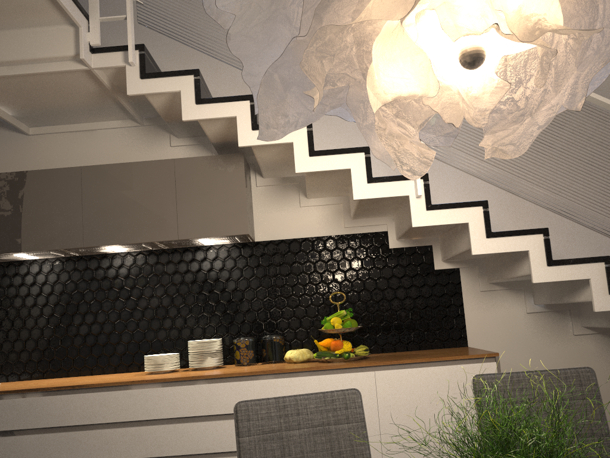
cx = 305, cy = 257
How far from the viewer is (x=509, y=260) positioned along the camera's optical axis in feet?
10.3

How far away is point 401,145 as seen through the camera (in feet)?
3.93

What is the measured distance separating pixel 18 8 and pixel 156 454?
8.04 ft

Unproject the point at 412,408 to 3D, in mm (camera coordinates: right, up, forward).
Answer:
(597, -833, 2930)

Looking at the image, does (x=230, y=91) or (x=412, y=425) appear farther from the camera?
(x=230, y=91)

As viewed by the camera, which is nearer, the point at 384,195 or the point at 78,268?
the point at 384,195

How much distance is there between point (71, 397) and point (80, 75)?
1.85m

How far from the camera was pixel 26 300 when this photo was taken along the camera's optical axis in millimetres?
3642

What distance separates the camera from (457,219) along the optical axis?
9.04ft

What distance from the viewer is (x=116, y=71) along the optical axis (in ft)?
10.0

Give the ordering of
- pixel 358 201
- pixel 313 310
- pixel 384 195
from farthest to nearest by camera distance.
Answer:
pixel 313 310
pixel 358 201
pixel 384 195

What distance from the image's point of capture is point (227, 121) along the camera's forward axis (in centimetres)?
304

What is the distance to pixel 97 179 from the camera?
3.37m

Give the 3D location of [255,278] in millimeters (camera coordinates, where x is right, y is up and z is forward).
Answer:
(-338, -142, 3625)

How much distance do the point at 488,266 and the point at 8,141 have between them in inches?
137

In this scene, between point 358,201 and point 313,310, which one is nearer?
point 358,201

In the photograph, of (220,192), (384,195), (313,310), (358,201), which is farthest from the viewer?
(313,310)

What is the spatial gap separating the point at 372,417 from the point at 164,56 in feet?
9.44

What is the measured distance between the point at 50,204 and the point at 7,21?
42.4 inches

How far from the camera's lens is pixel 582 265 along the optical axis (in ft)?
8.90

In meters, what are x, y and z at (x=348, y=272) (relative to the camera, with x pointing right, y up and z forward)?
(0.30, -0.10, 3.62)

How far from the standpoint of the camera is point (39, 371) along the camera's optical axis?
359 centimetres

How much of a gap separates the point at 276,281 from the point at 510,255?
4.95 feet
